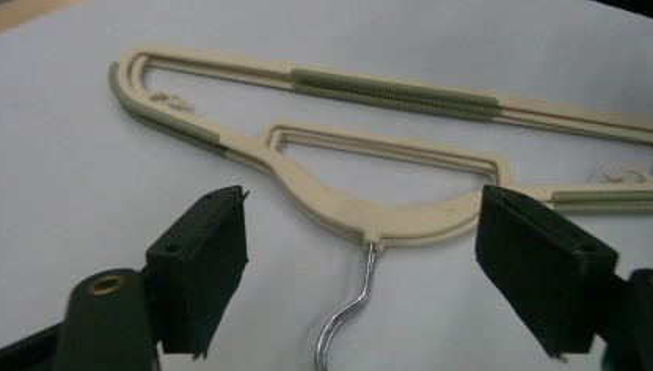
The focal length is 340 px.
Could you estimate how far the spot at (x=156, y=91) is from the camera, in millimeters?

Around 252 mm

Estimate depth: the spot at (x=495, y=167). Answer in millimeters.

Around 217 mm

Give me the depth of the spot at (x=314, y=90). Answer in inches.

Around 10.1 in

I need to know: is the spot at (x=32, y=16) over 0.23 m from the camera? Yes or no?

Yes

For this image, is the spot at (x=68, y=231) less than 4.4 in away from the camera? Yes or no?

No

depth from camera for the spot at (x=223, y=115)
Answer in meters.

Around 0.245 m

